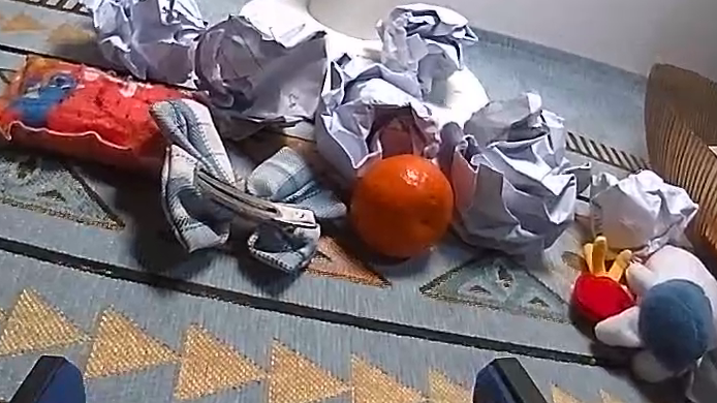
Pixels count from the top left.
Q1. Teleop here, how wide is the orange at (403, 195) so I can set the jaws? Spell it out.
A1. four centimetres

